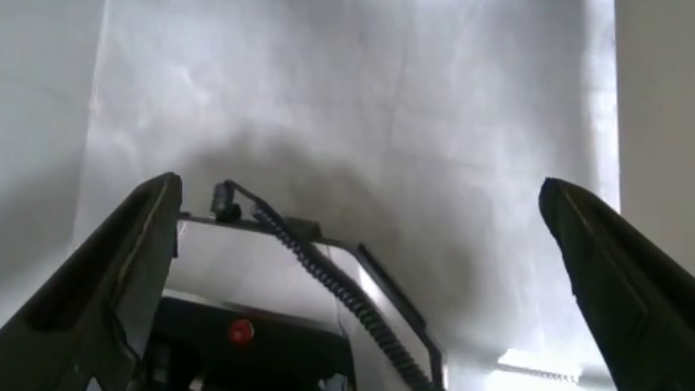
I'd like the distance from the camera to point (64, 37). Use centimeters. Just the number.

77.7

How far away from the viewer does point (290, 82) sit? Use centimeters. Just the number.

80.0

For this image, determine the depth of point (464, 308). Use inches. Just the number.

30.2

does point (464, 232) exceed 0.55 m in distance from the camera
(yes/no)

yes

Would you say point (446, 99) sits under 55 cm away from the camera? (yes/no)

no

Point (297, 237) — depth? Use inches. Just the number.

20.7

